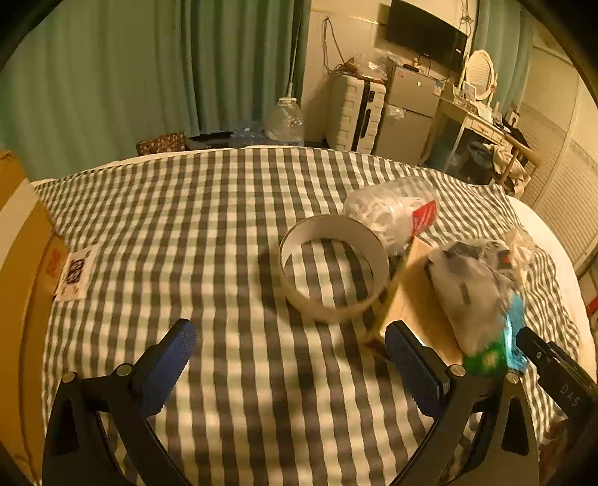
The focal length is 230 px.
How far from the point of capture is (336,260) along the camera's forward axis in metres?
0.190

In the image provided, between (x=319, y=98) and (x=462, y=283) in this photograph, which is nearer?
(x=462, y=283)

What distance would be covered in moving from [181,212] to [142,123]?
50.57 inches

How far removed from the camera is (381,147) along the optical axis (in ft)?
4.521

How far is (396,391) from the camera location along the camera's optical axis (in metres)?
0.129

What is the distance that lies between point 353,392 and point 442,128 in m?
2.051

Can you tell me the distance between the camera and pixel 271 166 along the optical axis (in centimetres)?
25.5

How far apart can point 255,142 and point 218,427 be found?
1.414 meters

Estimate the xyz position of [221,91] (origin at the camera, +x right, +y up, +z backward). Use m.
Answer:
(-0.530, 1.265, -1.392)

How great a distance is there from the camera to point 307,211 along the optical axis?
0.222 meters

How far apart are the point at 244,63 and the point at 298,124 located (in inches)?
30.20

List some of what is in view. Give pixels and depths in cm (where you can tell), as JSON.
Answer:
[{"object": "flat tan box", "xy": [419, 299], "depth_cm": 13.7}, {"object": "checked cloth", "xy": [232, 209], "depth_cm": 21.7}, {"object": "cardboard box", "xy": [19, 262]}]

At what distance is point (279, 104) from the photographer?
3.641ft

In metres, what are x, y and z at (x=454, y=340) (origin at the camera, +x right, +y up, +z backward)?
(0.113, -0.058, -0.120)

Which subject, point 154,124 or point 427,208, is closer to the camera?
point 427,208

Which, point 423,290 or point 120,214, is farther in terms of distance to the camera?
point 120,214

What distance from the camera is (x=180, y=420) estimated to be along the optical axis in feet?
0.354

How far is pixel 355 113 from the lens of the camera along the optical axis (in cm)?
119.2
